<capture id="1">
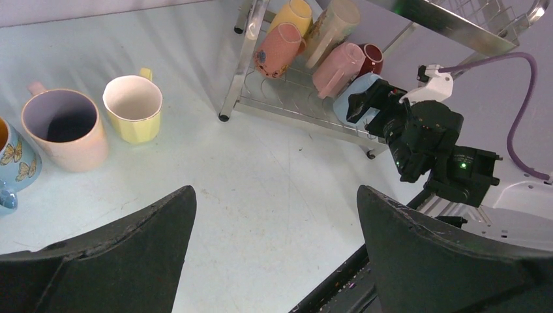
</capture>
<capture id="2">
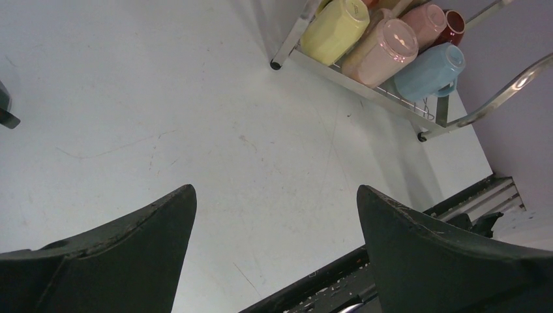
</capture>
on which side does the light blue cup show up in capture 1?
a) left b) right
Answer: a) left
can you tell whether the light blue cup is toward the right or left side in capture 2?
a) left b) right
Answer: b) right
